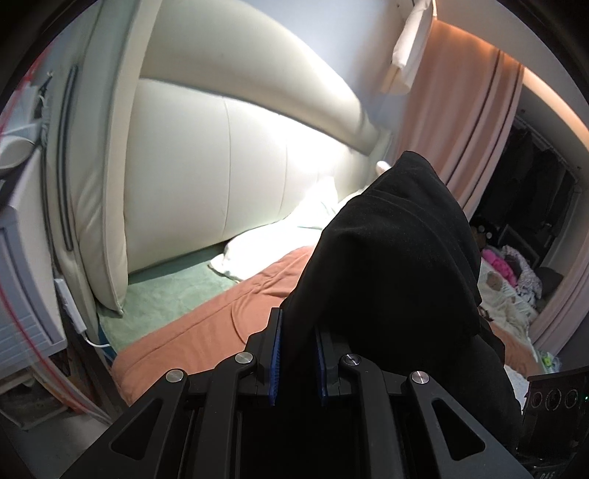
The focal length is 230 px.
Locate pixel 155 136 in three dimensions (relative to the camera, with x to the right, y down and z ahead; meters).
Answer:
(-0.239, -0.203, 0.294)

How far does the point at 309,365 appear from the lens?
0.325ft

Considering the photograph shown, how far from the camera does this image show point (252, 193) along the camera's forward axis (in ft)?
1.892

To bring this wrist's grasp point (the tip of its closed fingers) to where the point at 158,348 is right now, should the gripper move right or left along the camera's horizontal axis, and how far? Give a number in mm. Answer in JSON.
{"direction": "left", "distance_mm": 237}

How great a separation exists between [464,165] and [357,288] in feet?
5.727

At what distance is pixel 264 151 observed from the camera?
54.8 centimetres

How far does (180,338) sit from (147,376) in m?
0.101

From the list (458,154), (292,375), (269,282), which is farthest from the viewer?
(458,154)

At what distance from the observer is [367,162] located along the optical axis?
57.31 inches

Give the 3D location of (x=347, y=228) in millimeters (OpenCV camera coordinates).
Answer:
(23, -12, 100)

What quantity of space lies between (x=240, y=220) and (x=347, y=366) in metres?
0.563

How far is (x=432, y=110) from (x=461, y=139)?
1.010ft

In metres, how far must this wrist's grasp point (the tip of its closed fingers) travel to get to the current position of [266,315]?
0.389

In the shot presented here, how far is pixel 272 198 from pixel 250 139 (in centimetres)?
20.8

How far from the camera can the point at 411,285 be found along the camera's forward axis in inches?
3.89

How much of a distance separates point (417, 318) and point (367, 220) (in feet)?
0.187

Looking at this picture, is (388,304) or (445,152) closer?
(388,304)

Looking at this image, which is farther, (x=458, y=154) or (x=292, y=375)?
(x=458, y=154)

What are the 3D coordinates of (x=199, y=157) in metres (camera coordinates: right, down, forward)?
(-0.191, -0.194, 0.392)

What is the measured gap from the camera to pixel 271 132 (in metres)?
0.551

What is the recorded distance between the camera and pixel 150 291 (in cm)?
40.8

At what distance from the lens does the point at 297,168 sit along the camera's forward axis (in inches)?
28.19

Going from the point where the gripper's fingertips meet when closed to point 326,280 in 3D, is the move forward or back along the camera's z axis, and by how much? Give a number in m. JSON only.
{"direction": "back", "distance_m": 0.027}

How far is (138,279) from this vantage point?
1.342 feet

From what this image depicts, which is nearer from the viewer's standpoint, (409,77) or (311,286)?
(311,286)

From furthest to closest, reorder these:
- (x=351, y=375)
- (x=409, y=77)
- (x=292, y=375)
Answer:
(x=409, y=77)
(x=292, y=375)
(x=351, y=375)

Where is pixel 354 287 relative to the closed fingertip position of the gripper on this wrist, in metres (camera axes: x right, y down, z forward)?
(0.028, -0.020, -0.027)
